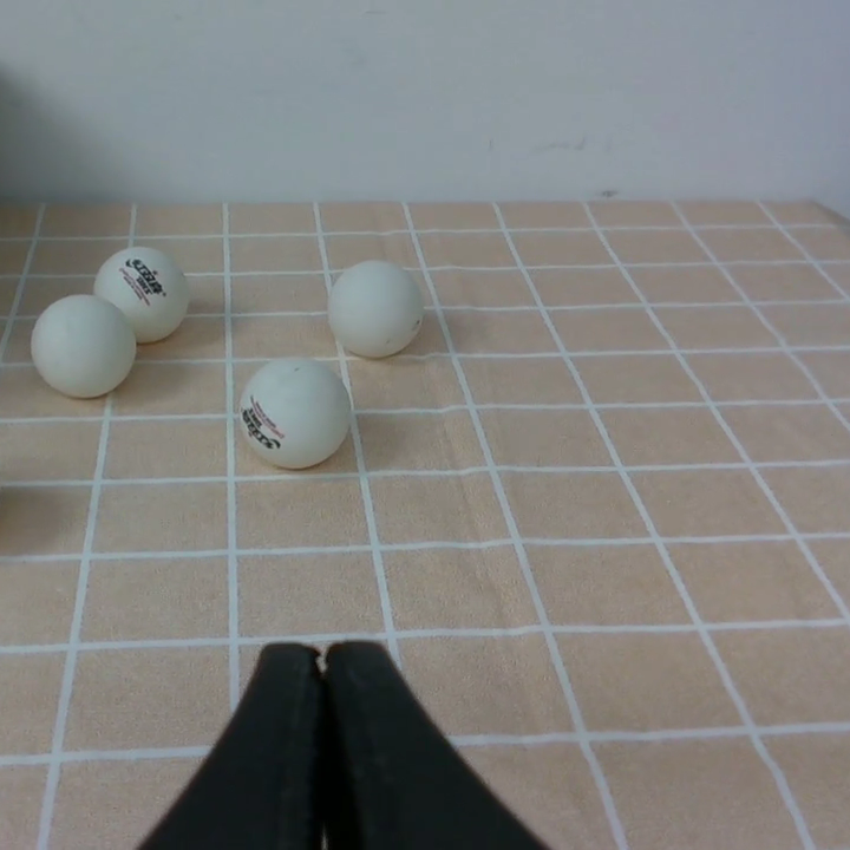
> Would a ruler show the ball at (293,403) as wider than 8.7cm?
no
